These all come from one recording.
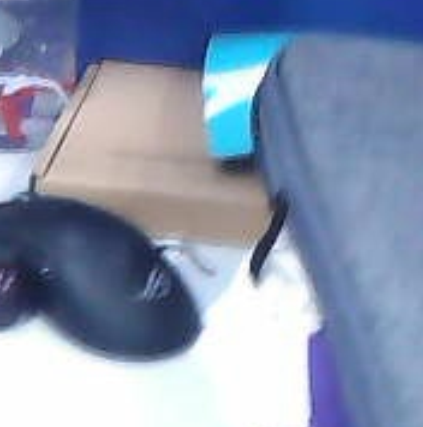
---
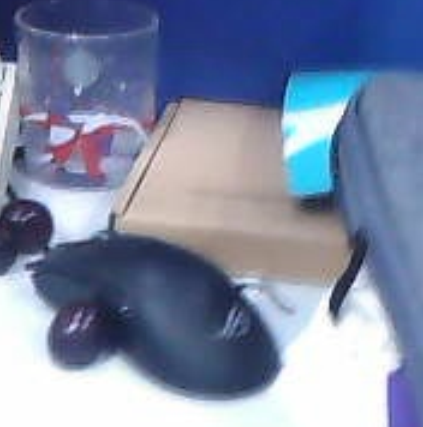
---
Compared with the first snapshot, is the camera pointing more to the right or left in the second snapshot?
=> left
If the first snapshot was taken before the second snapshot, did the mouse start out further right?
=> no
